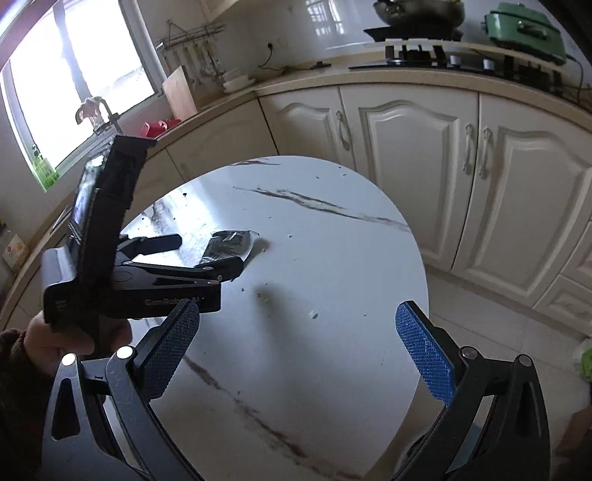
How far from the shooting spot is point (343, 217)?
0.23 meters

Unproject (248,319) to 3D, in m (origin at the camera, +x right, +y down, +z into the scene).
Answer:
(-0.038, 0.063, 0.179)

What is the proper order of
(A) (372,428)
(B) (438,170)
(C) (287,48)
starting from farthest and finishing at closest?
(C) (287,48)
(B) (438,170)
(A) (372,428)

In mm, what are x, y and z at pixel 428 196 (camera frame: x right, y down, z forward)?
(403, -133, 632)

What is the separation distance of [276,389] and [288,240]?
14.0 centimetres

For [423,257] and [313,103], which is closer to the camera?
[313,103]

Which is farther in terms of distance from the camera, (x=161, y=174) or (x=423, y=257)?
(x=423, y=257)

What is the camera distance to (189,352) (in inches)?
6.64

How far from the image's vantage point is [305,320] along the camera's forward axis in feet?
0.54

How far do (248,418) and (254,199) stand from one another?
26.1cm

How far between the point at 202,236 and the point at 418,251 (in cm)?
25.0

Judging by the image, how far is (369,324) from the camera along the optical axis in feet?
0.48

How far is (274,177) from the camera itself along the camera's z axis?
34.3 centimetres

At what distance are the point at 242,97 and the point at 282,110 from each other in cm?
17.8

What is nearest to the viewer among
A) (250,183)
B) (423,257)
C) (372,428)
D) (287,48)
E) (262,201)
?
(372,428)

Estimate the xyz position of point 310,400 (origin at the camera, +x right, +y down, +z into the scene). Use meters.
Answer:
(0.009, 0.099, 0.121)

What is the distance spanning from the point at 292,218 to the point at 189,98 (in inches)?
34.69

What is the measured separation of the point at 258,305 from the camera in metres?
0.19

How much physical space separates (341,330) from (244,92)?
3.258 ft

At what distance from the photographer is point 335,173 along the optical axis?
0.30 meters

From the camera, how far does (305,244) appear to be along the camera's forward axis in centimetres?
22.2

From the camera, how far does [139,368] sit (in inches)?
2.39
